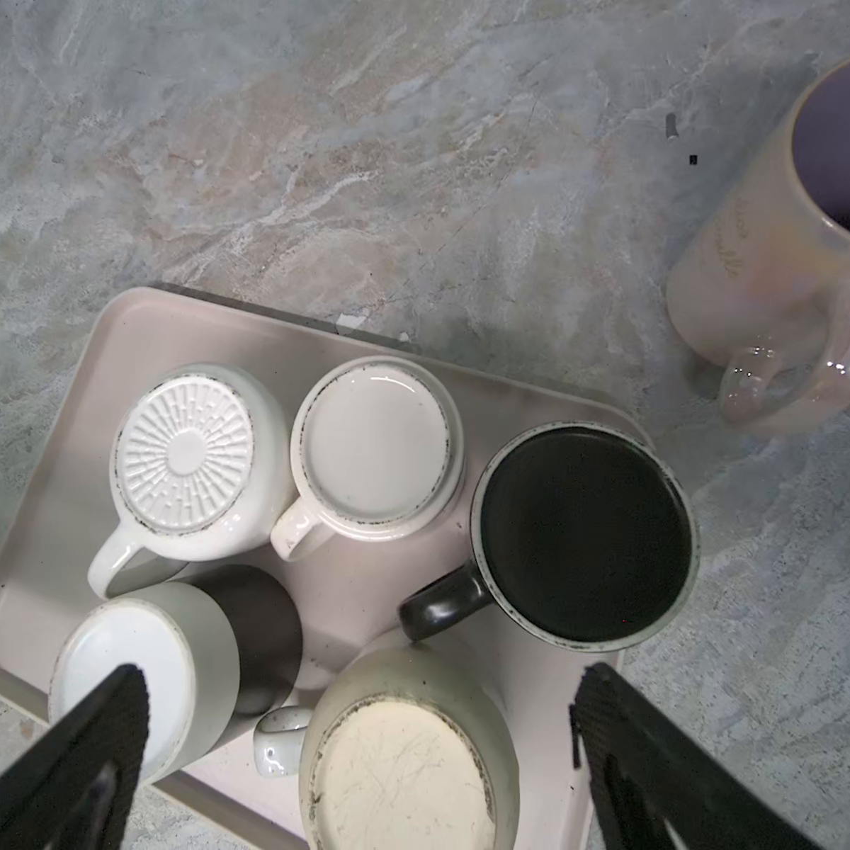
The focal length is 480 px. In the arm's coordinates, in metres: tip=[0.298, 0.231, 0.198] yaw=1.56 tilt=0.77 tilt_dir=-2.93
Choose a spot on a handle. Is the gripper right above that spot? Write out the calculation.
Handle: at (455, 594)
Going straight down, the gripper lands at: (408, 623)
Offset right in the picture ~ 0.020 m
Offset up in the picture ~ 0.011 m
Picture right, in the arm's axes = (cos(yaw), sin(yaw)) = (cos(1.56), sin(1.56)) = (0.011, 1.000)
Picture up, in the arm's axes = (-sin(yaw), cos(yaw)) = (-1.000, 0.011)
Move = offset right * picture right + offset up * picture up = 0.020 * (0.011, 1.000) + 0.011 * (-1.000, 0.011) = (-0.011, 0.020) m
New position = tip + move = (0.298, 0.231) + (-0.011, 0.020) = (0.287, 0.251) m
Distance to move = sqrt((-0.011)**2 + 0.020**2) = 0.023 m
Lined up (within 0.02 m)? 0.023 >= 0.02, so no
